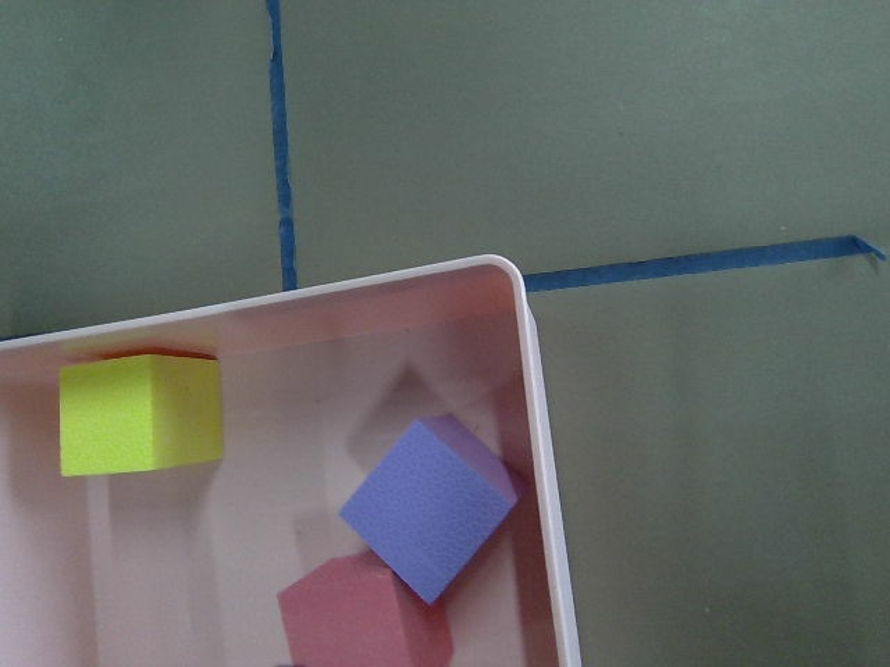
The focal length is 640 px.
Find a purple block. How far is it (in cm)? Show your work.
Pixel: (437, 496)
Edges: (384, 559), (482, 443)
Apparent span = √((482 − 384)² + (559 − 443)²) = 152 px
Real span ≈ 7.7 cm
Distance = focal length × real span ÷ apparent span = 640 × 7.7 ÷ 152 = 32.4 cm
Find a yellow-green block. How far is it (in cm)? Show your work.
Pixel: (146, 410)
Edges: (137, 356), (142, 470)
Apparent span = √((142 − 137)² + (470 − 356)²) = 114 px
Real span ≈ 6.0 cm
Distance = focal length × real span ÷ apparent span = 640 × 6.0 ÷ 114 = 33.7 cm
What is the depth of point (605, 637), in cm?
33.1
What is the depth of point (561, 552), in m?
0.28
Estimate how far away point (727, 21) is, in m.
0.34
